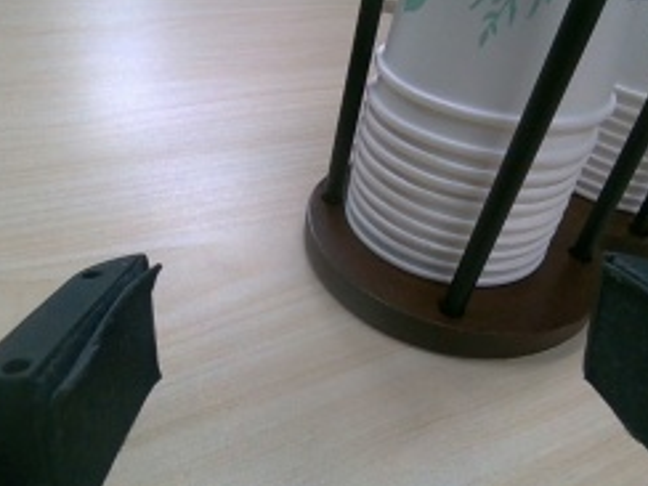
What's the range from the camera to point x=561, y=86 in centimeters?
13cm
Let me know the depth of point x=428, y=126. Use centimeters.
16cm
Is point x=604, y=312 or point x=532, y=367 the nearer one?
Point x=604, y=312
Check if point x=57, y=227 is closer to camera than point x=428, y=320. Return a boolean.
False
